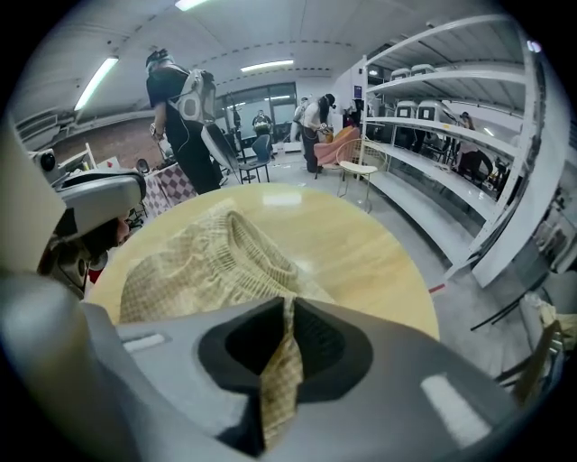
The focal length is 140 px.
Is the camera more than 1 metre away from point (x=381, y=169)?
yes
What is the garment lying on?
A round table
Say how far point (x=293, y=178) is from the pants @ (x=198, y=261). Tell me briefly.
My estimate is 2.54 metres.
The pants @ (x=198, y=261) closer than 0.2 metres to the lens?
yes
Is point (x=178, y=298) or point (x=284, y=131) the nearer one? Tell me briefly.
Closer: point (x=178, y=298)
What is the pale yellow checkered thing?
It is a fabric garment with a gathered, elastic-looking band.
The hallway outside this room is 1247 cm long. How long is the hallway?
1247 cm
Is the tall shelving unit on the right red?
No, it's white.
